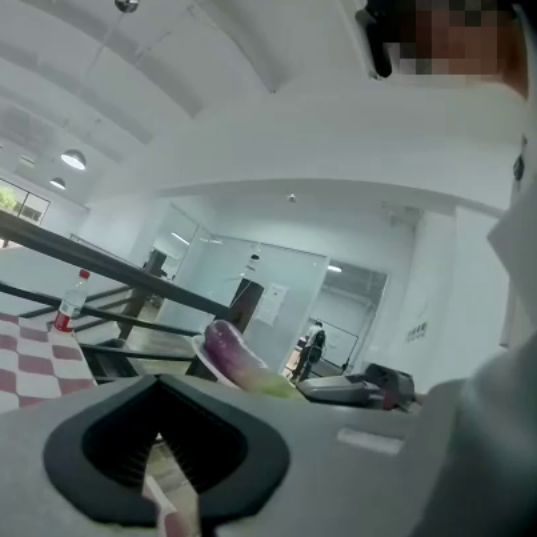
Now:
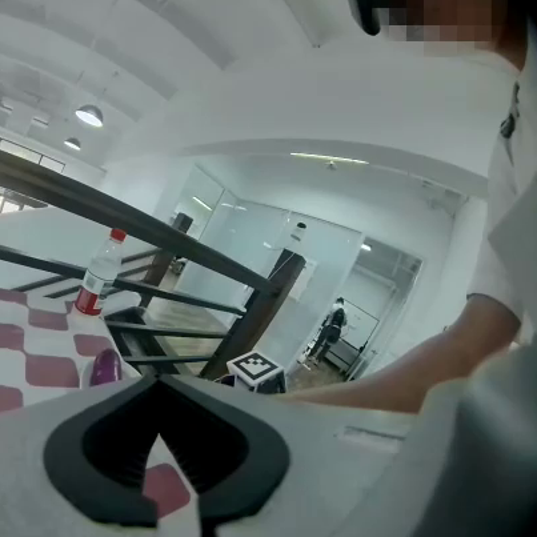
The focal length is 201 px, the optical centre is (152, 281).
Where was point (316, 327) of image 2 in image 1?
[292, 348]
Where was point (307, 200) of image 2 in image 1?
[273, 231]
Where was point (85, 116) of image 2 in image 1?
[70, 160]
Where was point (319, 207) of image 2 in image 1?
[285, 236]
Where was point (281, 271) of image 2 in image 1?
[241, 298]
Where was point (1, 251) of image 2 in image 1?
[0, 284]
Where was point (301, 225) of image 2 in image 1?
[254, 257]
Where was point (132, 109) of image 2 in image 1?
[113, 153]
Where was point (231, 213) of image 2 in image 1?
[206, 247]
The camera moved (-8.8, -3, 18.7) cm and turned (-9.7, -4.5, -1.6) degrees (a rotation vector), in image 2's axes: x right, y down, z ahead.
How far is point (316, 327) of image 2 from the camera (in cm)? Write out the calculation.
Match in image 1: (292, 348)
Lens distortion: too large to triangulate
Estimated depth ~ 255.7 cm
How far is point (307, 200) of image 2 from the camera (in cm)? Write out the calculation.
Match in image 1: (273, 231)
Lens distortion: too large to triangulate
Estimated depth ~ 289.0 cm
